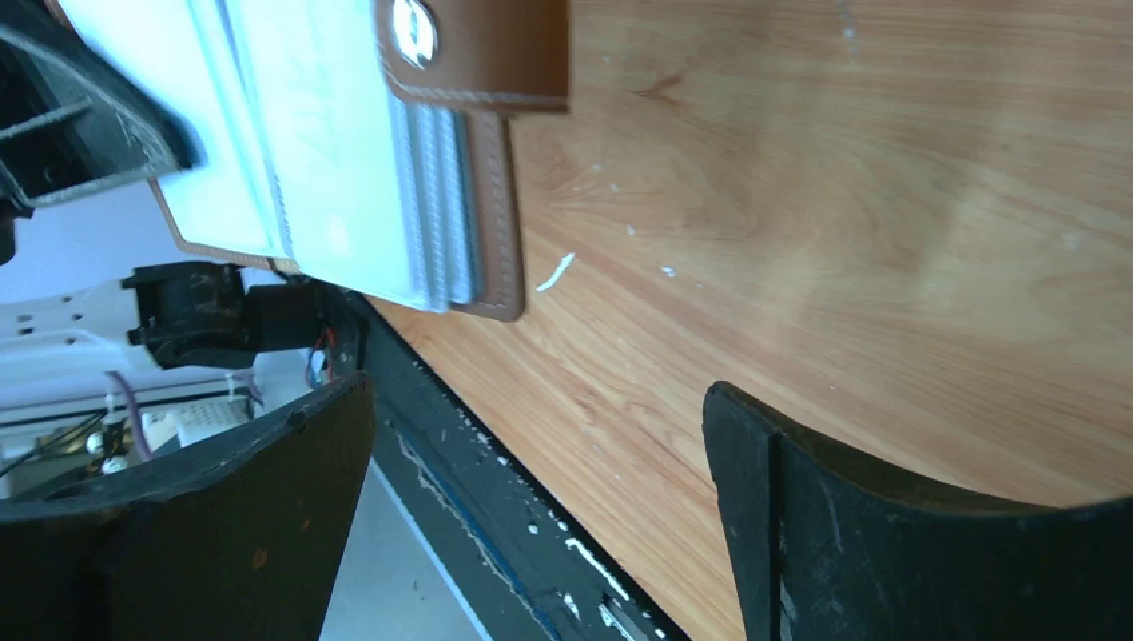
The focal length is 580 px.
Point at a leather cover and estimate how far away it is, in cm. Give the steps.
Pixel: (497, 70)
Endpoints: (382, 56), (569, 56)
Size in pixels = 569 - 382 = 187 px
Real size: about 3.7 cm
Distance = focal length * real size / size in pixels = 580 * 3.7 / 187 = 11.5 cm
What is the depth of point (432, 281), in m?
0.140
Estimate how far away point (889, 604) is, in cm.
6.6
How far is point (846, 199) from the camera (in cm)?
17.2
